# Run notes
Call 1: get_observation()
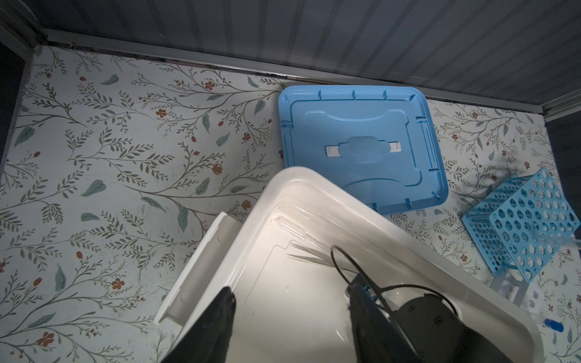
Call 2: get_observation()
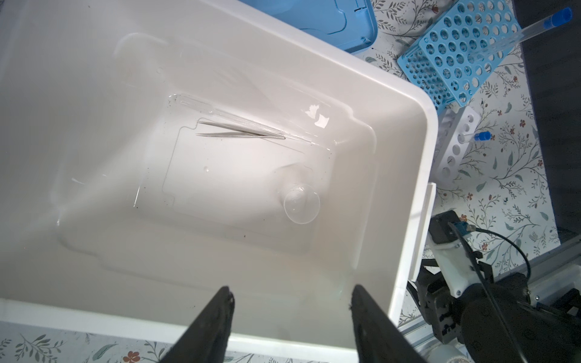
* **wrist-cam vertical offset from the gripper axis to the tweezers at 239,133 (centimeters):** 0.7 up
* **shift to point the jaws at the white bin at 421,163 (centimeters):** 12.3 right; 1.7 up
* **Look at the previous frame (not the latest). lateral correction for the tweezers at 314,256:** right
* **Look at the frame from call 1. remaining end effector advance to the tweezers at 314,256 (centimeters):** 19.8
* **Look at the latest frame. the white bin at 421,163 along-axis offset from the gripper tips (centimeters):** 11.3
